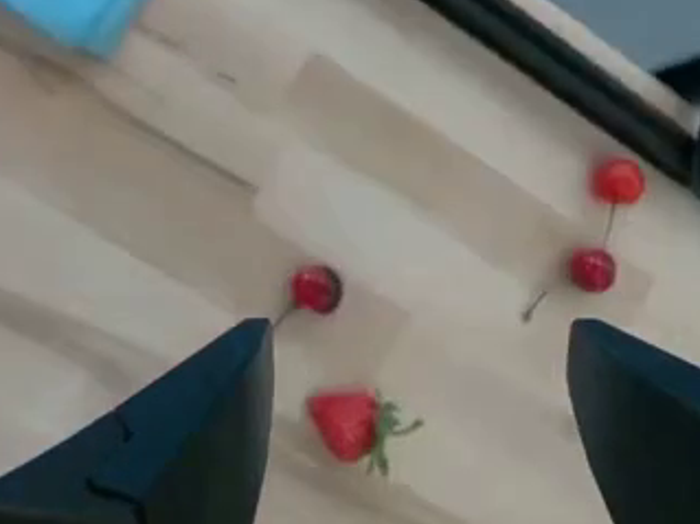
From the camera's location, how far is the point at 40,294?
1.121ft

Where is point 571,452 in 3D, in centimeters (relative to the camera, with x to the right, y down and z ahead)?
(13.0, 11.1, 41.6)

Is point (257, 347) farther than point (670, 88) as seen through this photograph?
No

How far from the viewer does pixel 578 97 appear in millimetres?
399

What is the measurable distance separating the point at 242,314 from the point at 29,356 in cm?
10.1

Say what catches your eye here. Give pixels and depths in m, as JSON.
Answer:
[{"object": "black frame rail", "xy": [507, 20], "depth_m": 0.387}, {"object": "small strawberry", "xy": [350, 422], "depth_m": 0.364}]

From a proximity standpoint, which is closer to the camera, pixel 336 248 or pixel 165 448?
pixel 165 448

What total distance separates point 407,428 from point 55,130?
0.773ft

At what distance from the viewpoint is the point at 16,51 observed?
33.7 cm

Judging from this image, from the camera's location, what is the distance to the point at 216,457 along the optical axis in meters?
0.076

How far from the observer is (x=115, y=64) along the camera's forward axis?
0.348 metres

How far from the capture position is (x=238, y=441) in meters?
0.084

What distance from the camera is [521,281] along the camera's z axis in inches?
16.00

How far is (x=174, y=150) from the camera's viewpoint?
1.172 ft

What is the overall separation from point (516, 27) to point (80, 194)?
0.809ft

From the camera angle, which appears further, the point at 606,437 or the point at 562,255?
the point at 562,255

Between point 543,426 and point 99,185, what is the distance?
10.83 inches

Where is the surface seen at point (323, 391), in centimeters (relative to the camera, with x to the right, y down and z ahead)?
(-1.3, 6.8, 37.9)
